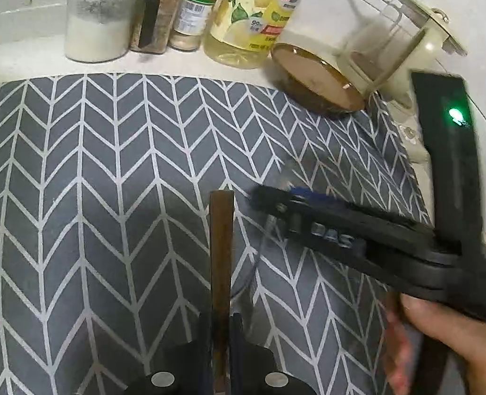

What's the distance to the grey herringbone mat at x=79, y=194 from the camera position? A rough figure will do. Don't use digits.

Seventeen centimetres.

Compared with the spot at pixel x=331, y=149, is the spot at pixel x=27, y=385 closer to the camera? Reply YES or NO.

YES.

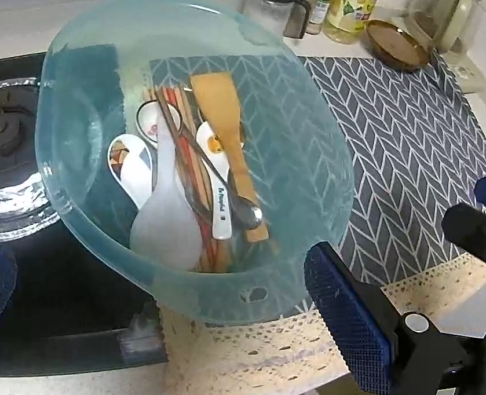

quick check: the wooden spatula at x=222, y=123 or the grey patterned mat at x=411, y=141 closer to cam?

The wooden spatula.

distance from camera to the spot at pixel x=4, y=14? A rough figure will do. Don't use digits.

Thirty-nine centimetres.

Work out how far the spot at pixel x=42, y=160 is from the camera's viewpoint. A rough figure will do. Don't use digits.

Twenty centimetres.

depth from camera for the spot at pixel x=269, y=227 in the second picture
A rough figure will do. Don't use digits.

Thirty-seven centimetres.

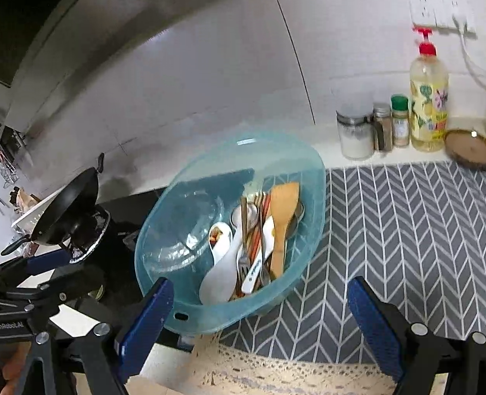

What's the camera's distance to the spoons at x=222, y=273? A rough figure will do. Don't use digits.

Thirty-four centimetres.

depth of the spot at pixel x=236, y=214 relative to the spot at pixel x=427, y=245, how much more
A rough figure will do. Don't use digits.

Fourteen centimetres.

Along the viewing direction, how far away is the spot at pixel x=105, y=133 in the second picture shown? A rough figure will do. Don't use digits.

Thirty-six centimetres.

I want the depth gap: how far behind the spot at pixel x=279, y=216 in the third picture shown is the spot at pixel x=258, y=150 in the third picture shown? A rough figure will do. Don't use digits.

Seven centimetres.

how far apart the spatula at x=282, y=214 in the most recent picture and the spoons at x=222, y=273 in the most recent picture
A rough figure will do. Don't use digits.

Thirteen centimetres.

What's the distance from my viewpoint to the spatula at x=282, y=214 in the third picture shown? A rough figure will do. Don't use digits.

Thirty-seven centimetres.

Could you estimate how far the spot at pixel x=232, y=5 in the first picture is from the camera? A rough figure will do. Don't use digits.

Twenty-eight centimetres.

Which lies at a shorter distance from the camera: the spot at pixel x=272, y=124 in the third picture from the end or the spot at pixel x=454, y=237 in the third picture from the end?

The spot at pixel x=454, y=237 in the third picture from the end.

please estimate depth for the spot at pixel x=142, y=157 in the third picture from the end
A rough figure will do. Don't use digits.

Twenty centimetres.

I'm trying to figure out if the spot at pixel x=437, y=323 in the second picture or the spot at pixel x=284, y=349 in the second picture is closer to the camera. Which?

The spot at pixel x=284, y=349 in the second picture.

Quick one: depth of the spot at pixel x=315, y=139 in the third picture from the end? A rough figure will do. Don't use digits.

Thirty-one centimetres.

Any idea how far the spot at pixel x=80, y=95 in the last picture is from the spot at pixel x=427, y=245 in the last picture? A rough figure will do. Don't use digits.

Ninety-three centimetres.

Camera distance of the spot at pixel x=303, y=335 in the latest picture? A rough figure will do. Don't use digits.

Twenty-five centimetres.

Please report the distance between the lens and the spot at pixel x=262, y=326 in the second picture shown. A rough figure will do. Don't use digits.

Thirty-one centimetres.

